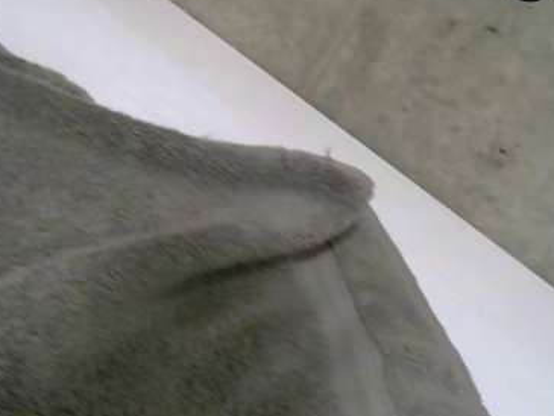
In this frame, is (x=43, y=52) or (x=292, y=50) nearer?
(x=43, y=52)

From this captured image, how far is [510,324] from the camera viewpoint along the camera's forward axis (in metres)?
0.47

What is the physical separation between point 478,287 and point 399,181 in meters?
0.15

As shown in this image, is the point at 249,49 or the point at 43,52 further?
the point at 249,49

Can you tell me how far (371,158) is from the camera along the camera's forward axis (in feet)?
2.05

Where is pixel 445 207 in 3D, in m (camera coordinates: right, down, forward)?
(0.170, -0.001, 0.613)

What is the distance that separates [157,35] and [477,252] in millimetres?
392

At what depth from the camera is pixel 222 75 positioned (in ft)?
2.05

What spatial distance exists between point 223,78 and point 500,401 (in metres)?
0.40

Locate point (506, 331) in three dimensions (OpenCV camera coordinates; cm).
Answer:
(16.9, 9.1, 45.3)

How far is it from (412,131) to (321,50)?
0.14m

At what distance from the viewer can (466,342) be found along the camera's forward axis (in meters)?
0.41

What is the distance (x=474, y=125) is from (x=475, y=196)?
0.07m

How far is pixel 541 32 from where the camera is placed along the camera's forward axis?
21.89 inches

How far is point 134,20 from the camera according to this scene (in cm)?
63.6

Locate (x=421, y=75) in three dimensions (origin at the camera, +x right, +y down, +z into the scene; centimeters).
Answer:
(14.7, -13.6, 61.4)

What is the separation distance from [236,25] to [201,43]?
0.06m

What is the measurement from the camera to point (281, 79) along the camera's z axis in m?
0.69

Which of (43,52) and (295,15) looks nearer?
(43,52)

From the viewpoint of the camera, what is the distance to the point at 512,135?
585mm

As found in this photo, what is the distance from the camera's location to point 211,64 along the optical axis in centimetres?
63.5
